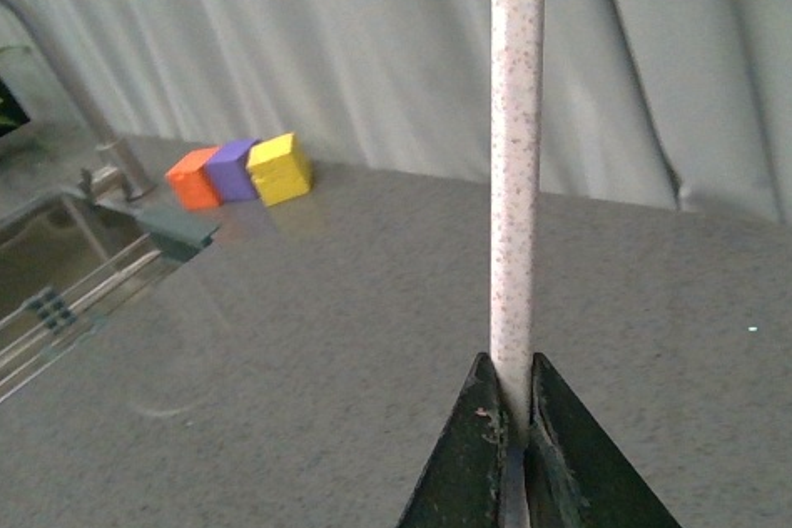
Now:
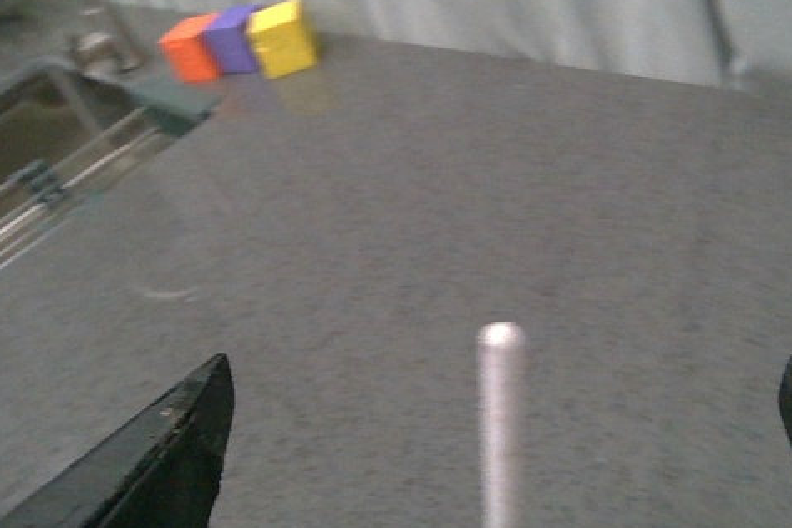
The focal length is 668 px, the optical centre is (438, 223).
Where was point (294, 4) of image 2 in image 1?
[289, 138]
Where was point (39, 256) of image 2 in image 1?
[46, 382]
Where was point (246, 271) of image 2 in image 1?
[242, 394]
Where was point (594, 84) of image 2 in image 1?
[561, 208]
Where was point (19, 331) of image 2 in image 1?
[25, 458]
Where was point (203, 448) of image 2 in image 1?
on the gripper
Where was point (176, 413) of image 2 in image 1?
on the gripper
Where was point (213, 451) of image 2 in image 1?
on the gripper
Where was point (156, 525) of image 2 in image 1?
on the gripper
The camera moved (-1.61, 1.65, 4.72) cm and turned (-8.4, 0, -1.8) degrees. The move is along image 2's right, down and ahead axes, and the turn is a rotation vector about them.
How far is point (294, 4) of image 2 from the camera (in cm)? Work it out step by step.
Match in image 1: (289, 138)
Lens distortion: small
With the camera's turn undone = (289, 138) rotated by (8.4, 0, 1.8) degrees = (289, 31)
Shift in y = 31 - 4 = 27 px
Pixels from centre = 31 - 223 = -192 px
Depth = (focal length * move down - pixels from centre * move ahead) / shift = (668 * 1.65 - (-192) * 4.72) / 27 = (1102.2 - (-906.24)) / 27 = 2008.44 / 27 = 74.4 cm
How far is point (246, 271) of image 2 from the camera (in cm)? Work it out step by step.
Match in image 1: (242, 394)
Lens distortion: small
With the camera's turn undone = (242, 394) rotated by (8.4, 0, 1.8) degrees = (243, 287)
Shift in y = 287 - 271 = 16 px
Pixels from centre = 287 - 223 = 64 px
Depth = (focal length * move down - pixels from centre * move ahead) / shift = (668 * 1.65 - 64 * 4.72) / 16 = (1102.2 - 302.08) / 16 = 800.12 / 16 = 50.0 cm
